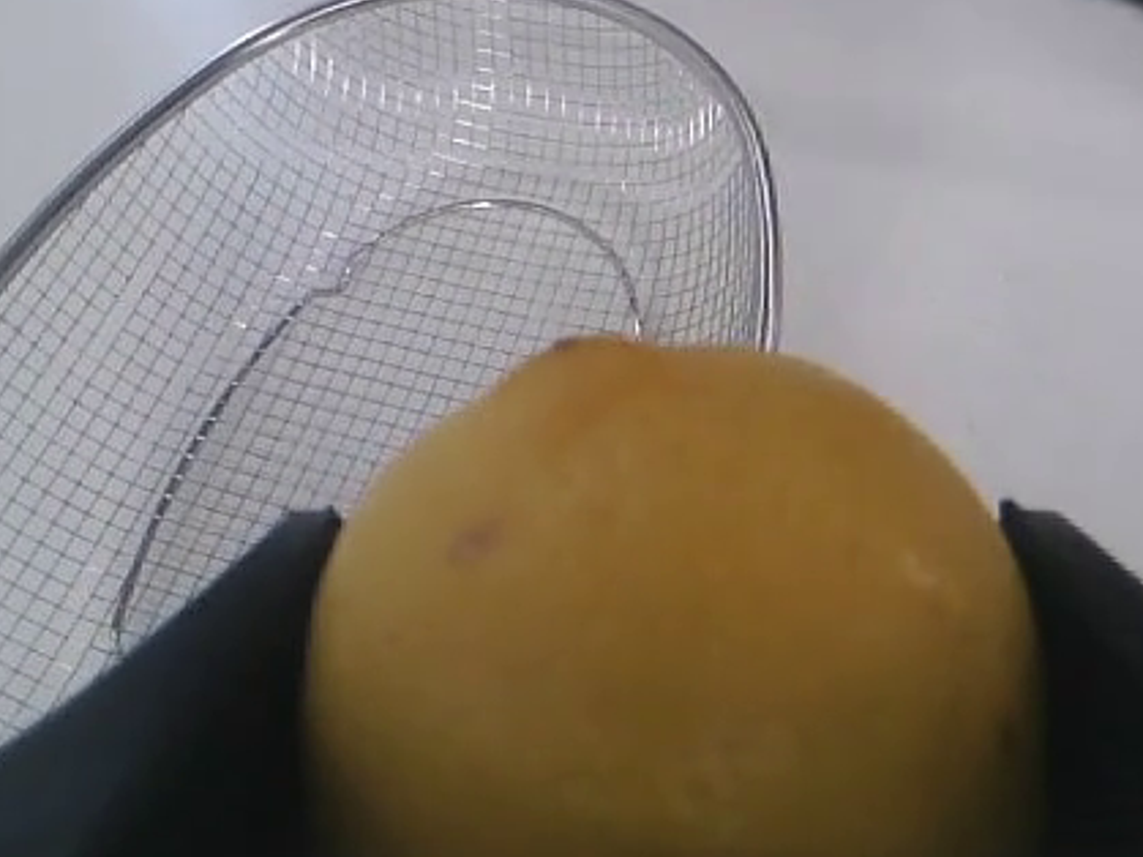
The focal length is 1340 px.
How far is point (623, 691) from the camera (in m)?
0.084
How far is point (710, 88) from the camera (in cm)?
38.6
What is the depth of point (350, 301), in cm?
42.2
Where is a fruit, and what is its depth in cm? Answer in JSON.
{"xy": [675, 648], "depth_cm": 8.5}
